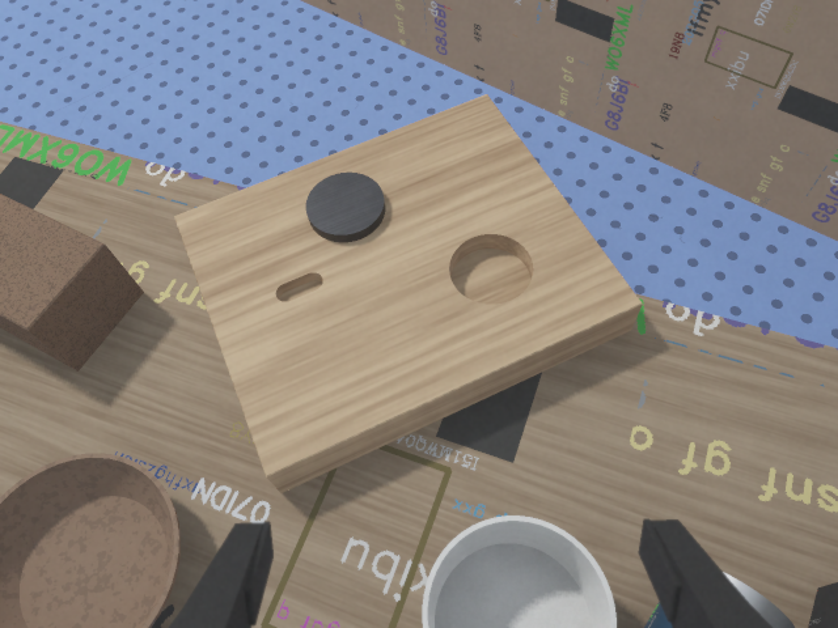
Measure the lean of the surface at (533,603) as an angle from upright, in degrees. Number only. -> 90
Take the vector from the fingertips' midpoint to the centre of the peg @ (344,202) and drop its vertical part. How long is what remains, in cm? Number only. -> 20
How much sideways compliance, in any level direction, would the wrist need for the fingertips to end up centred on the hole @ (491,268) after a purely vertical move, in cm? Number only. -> 15
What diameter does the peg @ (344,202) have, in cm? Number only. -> 4
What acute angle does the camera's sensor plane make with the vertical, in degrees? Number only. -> 61
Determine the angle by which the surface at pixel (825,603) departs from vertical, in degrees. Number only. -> 0
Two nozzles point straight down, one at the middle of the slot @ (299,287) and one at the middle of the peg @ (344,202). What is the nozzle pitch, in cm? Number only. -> 5
